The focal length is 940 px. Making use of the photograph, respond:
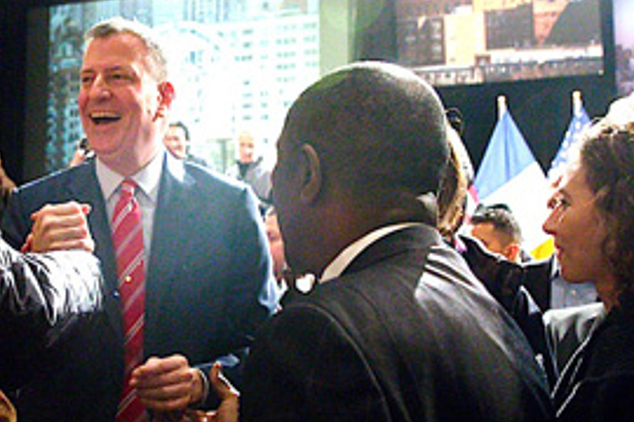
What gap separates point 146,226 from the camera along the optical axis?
2145 millimetres

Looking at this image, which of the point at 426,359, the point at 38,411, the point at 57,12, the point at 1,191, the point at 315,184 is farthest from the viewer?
the point at 57,12

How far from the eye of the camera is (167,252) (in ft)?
6.87

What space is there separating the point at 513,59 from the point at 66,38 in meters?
3.51

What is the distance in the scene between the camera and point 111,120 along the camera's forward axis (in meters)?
2.18

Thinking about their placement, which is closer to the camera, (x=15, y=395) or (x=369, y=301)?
(x=369, y=301)

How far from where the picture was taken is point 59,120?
752 centimetres

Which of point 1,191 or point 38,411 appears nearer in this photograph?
point 38,411

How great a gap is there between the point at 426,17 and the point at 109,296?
17.8 ft

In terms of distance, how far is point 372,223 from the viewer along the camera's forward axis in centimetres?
124

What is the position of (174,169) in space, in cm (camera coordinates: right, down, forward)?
(-34, -10, 220)

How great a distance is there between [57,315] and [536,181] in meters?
5.66

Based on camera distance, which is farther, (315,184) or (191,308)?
(191,308)

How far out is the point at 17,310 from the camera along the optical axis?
4.00ft

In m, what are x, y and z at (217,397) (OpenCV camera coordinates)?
(-0.19, 0.36, 1.81)

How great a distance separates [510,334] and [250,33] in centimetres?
610

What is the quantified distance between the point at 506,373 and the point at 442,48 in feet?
19.8

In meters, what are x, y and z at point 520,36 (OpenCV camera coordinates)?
(1.40, -1.23, 6.89)

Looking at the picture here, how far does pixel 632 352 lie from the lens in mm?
1516

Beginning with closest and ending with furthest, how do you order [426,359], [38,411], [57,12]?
[426,359] → [38,411] → [57,12]

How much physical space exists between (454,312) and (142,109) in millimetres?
1264

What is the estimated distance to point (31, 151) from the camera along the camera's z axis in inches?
297

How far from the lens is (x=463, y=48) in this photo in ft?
23.0
